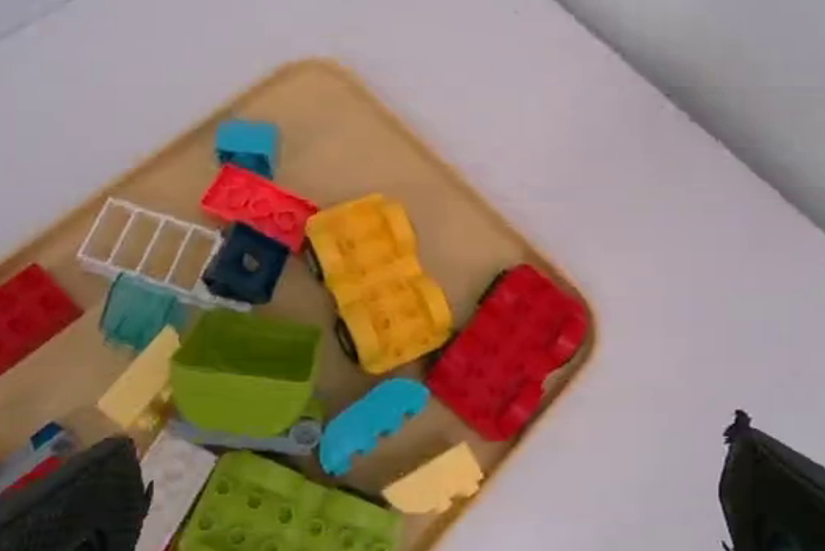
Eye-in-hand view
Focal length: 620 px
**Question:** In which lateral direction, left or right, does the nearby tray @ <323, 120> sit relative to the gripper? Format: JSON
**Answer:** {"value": "left"}

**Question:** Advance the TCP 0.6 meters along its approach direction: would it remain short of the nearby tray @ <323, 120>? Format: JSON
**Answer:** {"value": false}

